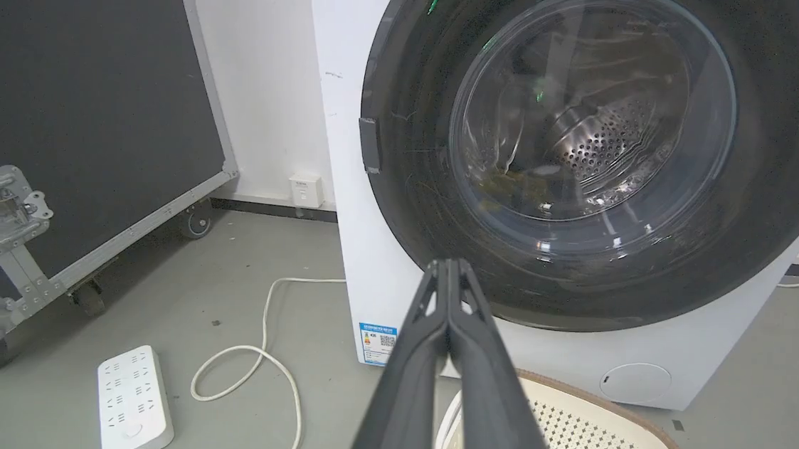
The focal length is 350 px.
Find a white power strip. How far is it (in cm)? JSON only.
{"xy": [137, 429], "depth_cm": 54.8}
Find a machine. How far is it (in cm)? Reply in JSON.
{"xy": [602, 146], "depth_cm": 42.7}
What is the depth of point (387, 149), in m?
0.40
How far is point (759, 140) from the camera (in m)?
0.34
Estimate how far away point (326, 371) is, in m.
0.69
